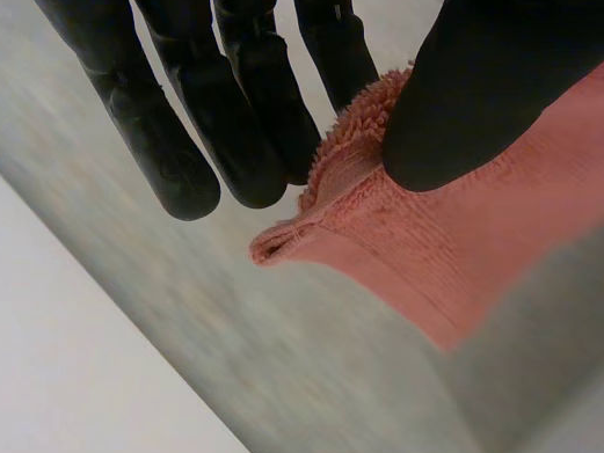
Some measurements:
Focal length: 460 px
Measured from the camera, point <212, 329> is 57.9 cm away.
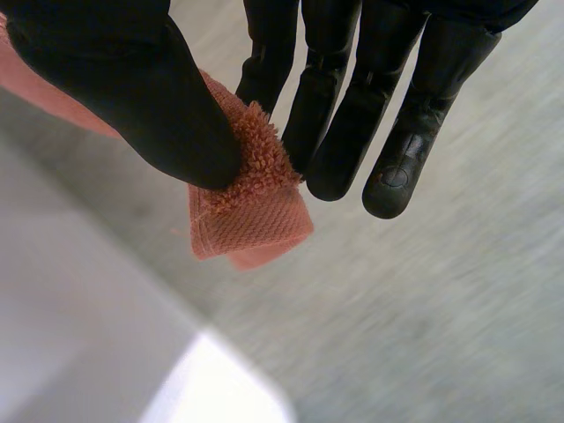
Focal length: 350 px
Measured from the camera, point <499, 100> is 56.4 cm away.
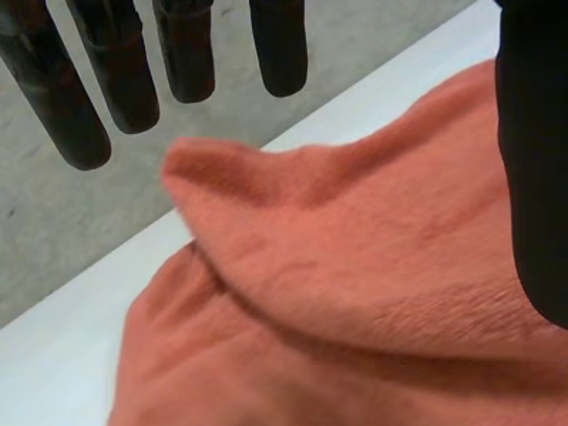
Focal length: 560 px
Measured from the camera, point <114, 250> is 67.5 cm away.
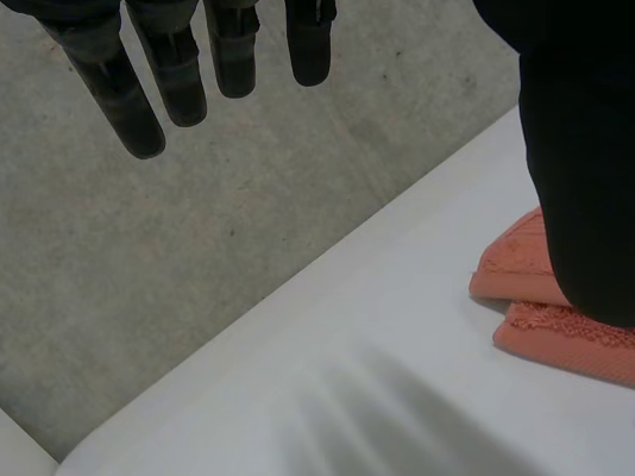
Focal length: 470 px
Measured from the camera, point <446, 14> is 69.8 cm away.
